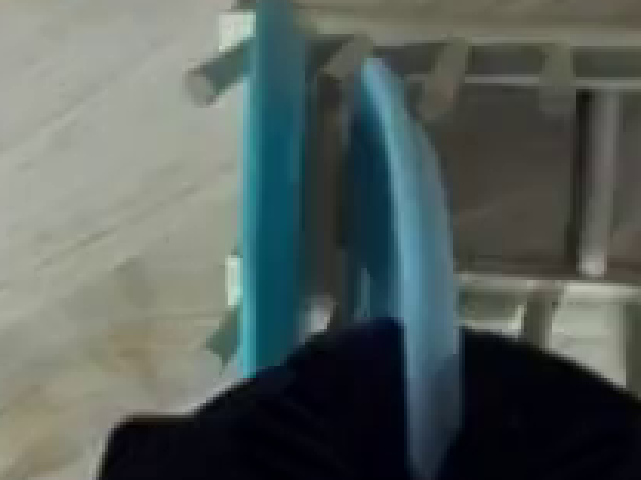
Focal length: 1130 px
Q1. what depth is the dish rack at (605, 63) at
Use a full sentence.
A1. In camera coordinates, the dish rack at (605, 63) has a depth of 280 millimeters.

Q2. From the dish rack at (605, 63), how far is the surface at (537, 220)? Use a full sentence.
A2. The actual distance between the dish rack at (605, 63) and the surface at (537, 220) is close to 51 millimeters.

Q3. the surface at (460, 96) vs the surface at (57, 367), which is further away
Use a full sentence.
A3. Of the surface at (460, 96) and the surface at (57, 367), the more remote from the camera is the surface at (57, 367).

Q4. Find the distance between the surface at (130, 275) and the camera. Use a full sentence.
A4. The estimated depth of the surface at (130, 275) from the camera is 344 millimeters.

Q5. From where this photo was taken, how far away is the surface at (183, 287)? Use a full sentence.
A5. The picture puts the surface at (183, 287) at a depth of 342 millimeters.

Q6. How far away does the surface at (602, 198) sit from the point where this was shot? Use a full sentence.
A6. The surface at (602, 198) is at a depth of 299 millimeters.

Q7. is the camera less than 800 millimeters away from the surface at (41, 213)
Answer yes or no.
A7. Yes.

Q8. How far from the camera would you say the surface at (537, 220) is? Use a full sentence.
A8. In this image, the depth of the surface at (537, 220) is roughly 312 millimeters.

